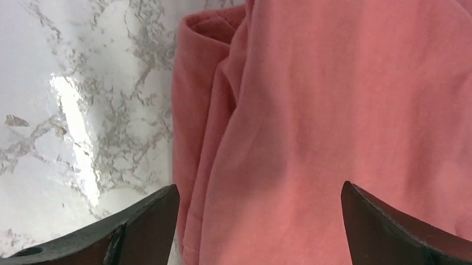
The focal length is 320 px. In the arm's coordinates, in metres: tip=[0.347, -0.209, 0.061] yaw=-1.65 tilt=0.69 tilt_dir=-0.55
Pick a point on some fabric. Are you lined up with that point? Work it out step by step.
Fabric: pixel (357, 71)
Where the gripper would land if lowered straight down: (246, 179)
Offset right in the picture ≈ 0.068 m
Offset up in the picture ≈ 0.055 m
Picture right, in the arm's axes = (cos(yaw), sin(yaw)) = (cos(-1.65), sin(-1.65)) = (-0.079, -0.997)
Picture up, in the arm's axes = (-sin(yaw), cos(yaw)) = (0.997, -0.079)
Move = offset right × picture right + offset up × picture up = 0.068 × (-0.079, -0.997) + 0.055 × (0.997, -0.079) = (0.049, -0.072) m
Goal = tip + move = (0.347, -0.209) + (0.049, -0.072) = (0.396, -0.281) m
Distance to move = √(0.049² + (-0.072)²) = 0.087 m
Lined up (within 0.02 m)? 0.087 ≥ 0.02, so no
